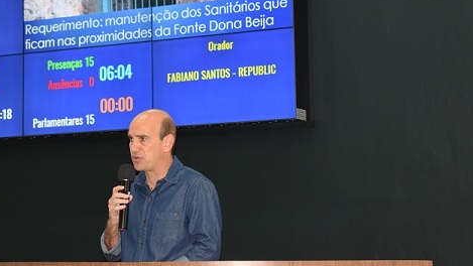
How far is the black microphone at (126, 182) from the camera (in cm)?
467.0
